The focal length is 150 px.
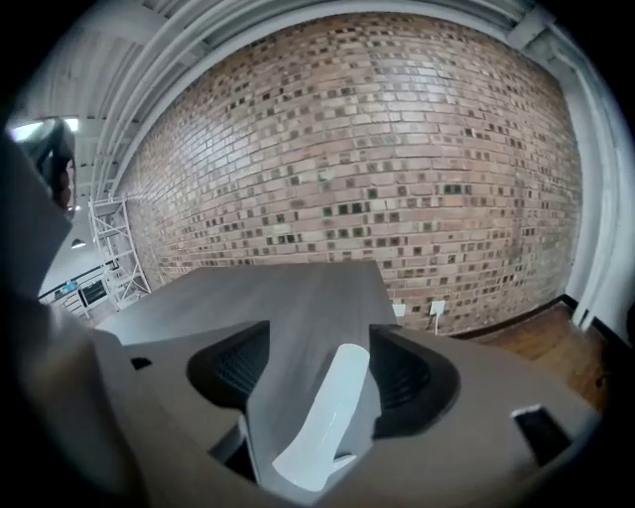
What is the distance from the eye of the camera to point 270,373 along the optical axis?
0.747 ft

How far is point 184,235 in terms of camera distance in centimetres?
105.0

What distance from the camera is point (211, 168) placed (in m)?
0.800

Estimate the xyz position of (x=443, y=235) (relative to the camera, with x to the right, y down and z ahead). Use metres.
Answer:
(0.645, -0.070, 0.623)

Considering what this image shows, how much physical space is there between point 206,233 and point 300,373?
114.5 centimetres

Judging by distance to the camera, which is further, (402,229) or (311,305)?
(402,229)

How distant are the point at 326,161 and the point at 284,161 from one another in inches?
8.82

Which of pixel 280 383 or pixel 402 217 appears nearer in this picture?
pixel 280 383

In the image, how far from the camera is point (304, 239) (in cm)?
80.2

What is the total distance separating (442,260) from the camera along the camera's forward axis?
65.7 centimetres

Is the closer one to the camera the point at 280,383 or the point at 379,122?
the point at 280,383

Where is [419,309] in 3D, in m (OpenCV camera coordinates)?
(0.628, 0.367, 0.768)

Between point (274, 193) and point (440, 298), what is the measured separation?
3.737 ft

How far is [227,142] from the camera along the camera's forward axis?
725 millimetres

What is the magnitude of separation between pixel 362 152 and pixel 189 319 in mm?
968

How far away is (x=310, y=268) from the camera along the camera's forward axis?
67.8 centimetres

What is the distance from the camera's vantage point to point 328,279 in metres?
0.554
